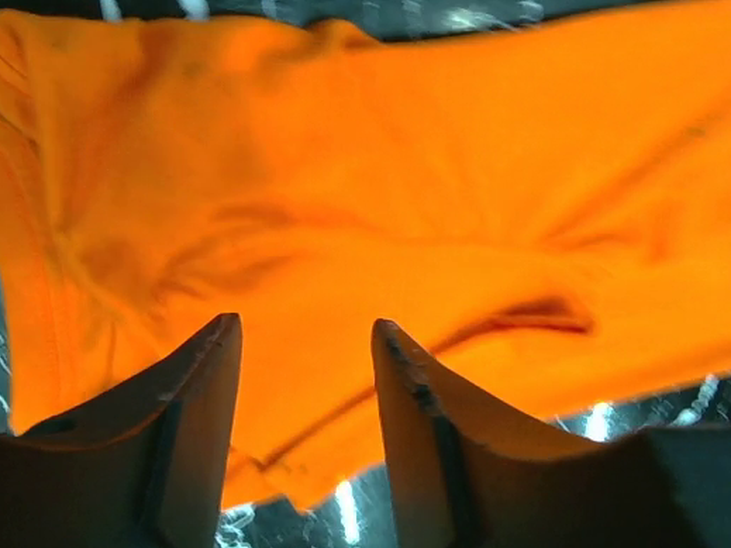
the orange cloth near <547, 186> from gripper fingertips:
0.13 m
